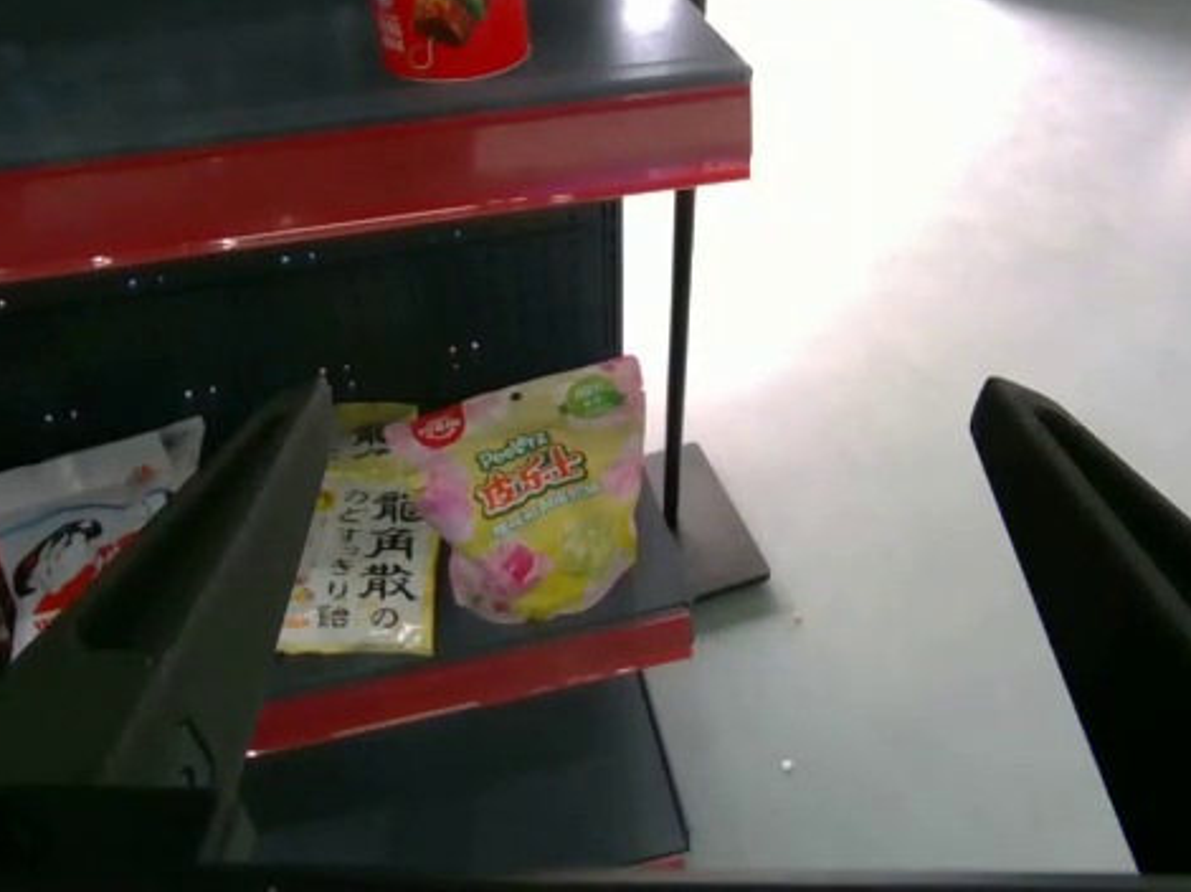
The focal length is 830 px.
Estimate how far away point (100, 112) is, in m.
0.34
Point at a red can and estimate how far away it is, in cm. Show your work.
Location: (454, 34)
Opposite edges: (378, 30), (528, 30)
Apparent size = 528 - 378 = 150 px
Physical size ≈ 6.2 cm
Depth = focal length · physical size / apparent size = 830 · 6.2 / 150 = 34.3 cm
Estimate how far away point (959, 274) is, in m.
1.94
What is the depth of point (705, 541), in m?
1.36
